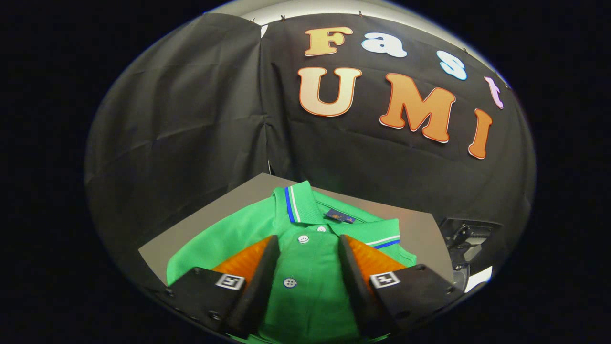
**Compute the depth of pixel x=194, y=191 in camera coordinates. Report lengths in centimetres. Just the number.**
67

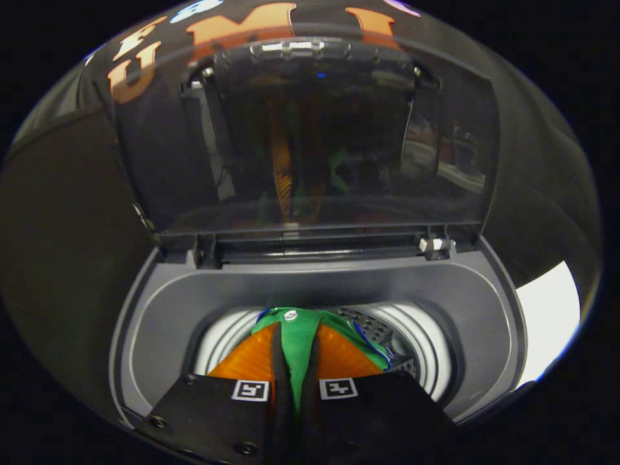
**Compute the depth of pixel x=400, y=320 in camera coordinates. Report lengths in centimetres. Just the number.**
21

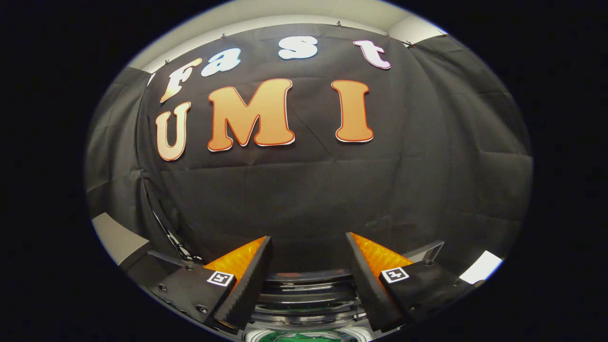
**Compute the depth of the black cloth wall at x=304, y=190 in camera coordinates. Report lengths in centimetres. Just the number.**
65

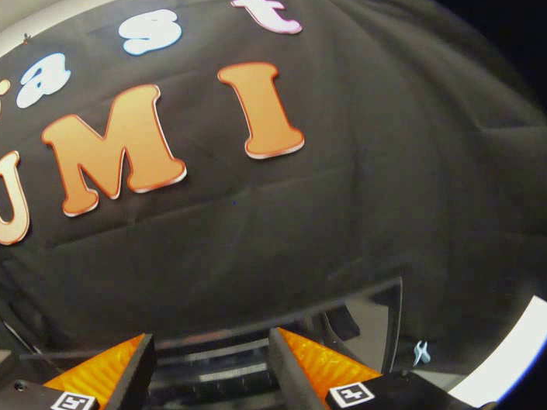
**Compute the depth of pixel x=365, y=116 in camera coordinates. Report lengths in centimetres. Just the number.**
72

